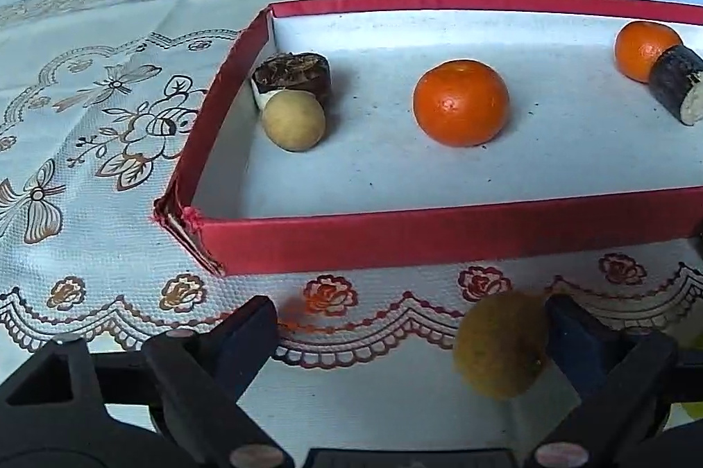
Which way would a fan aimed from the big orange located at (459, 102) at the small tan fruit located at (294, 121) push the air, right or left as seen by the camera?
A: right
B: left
B

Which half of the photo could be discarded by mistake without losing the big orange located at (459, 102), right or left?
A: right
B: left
B

